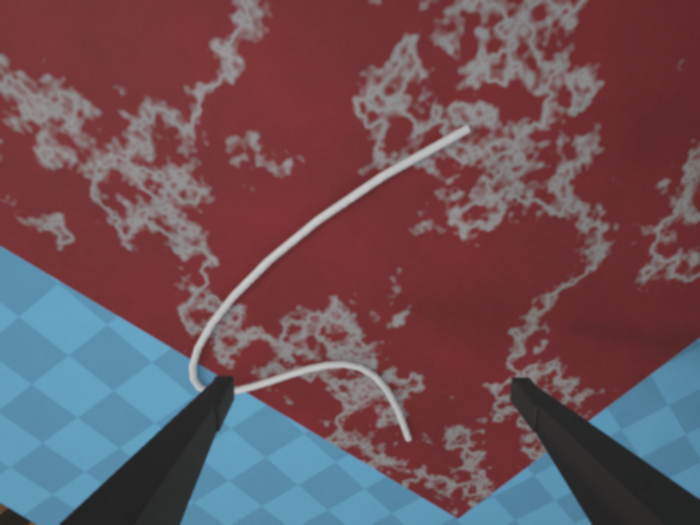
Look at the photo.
### Straight-line distance, the spot at x=191, y=500 to the spot at x=626, y=107? Use inches.
14.0

### which of the spot at x=454, y=238 and the spot at x=341, y=24 does the camera see from farther away
spot at x=454, y=238

### Straight-line distance, the spot at x=219, y=252 to the spot at x=500, y=420? Use inches.
8.2

### depth from camera for the spot at x=447, y=135
Use inches.
8.5

### Guess how far the spot at x=500, y=420 is from the lens. Use inches.
11.6

### Which is closest to the camera between the spot at x=191, y=500 and the spot at x=219, y=252?
spot at x=219, y=252

### Estimate how far from the lens the spot at x=626, y=107 is. Use inches.
8.5

